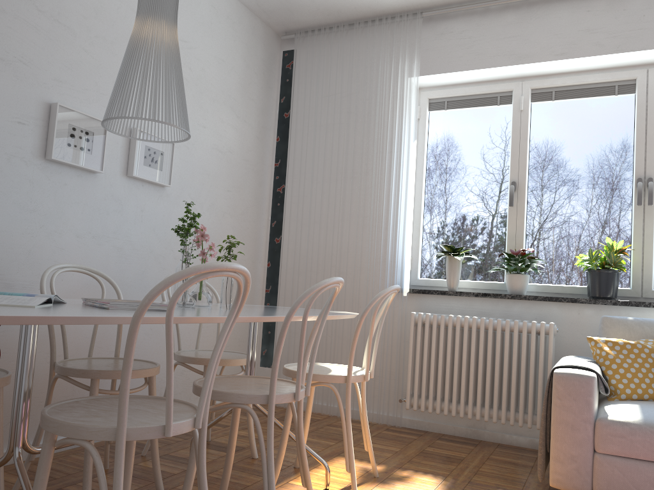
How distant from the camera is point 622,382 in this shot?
2644mm

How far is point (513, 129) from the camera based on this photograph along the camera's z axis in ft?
12.9

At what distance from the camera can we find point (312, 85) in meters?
4.30

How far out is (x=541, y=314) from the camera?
3521 millimetres

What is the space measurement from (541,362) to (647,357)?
660 mm

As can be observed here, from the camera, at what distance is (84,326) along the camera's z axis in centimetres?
292

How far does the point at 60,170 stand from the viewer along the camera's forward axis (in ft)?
9.09

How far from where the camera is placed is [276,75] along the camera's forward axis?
4527mm

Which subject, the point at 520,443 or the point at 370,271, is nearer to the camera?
the point at 520,443

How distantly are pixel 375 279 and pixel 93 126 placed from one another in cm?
203

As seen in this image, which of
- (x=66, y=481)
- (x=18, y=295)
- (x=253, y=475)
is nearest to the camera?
(x=18, y=295)

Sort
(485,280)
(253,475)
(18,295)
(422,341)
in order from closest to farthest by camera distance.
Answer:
(18,295)
(253,475)
(422,341)
(485,280)

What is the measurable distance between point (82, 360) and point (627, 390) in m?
2.44

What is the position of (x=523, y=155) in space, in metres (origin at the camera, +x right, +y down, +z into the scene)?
(1.34, -0.68, 3.87)

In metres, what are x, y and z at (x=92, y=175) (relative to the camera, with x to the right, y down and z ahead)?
(-1.22, -0.41, 2.94)

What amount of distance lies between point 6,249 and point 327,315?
151 cm

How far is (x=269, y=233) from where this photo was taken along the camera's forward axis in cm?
447

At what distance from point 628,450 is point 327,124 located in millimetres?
2886

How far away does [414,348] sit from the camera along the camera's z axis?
12.1ft

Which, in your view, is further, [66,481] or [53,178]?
[53,178]

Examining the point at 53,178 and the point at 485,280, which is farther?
the point at 485,280

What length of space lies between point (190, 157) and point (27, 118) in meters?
1.14

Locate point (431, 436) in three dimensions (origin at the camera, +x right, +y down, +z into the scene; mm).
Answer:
(664, 1158, 3603)
